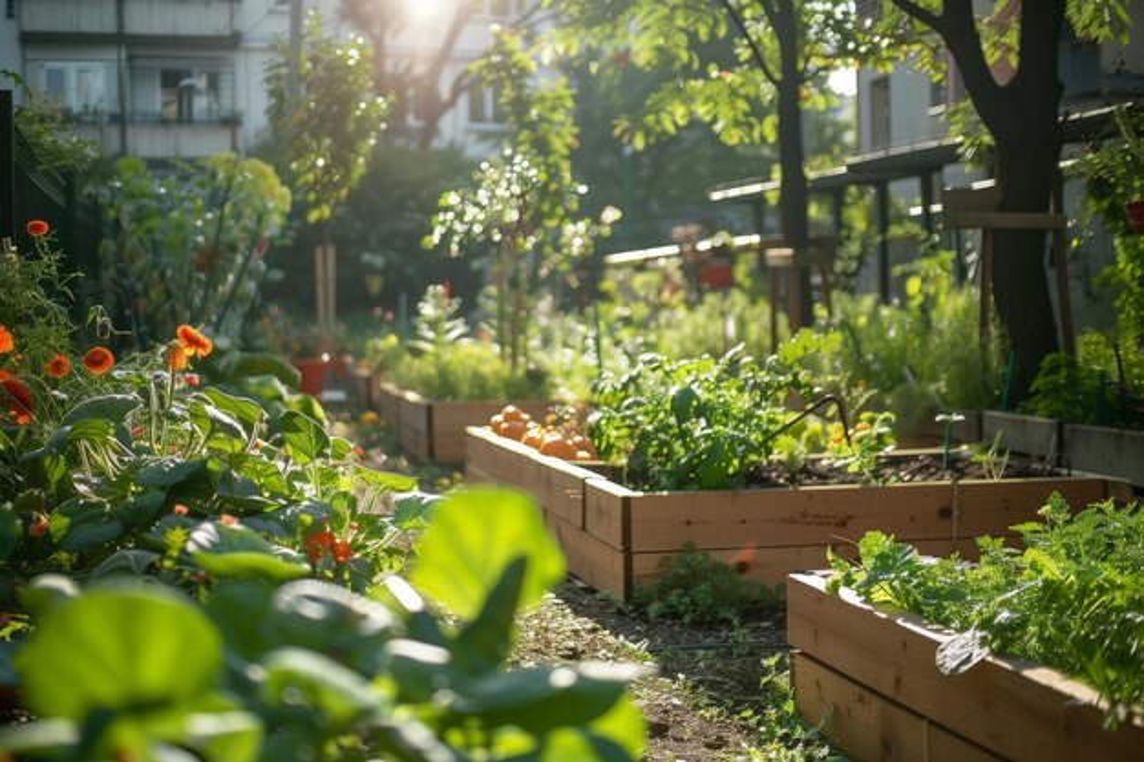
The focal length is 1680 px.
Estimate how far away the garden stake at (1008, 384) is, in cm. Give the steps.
Endpoints: (1013, 351), (1004, 410)
Physical size ≈ 30.0 cm
Apparent size = √((1013 - 1004)² + (410 - 351)²) = 60 px
Distance = focal length · physical size / apparent size = 1680 · 30.0 / 60 = 840.0 cm
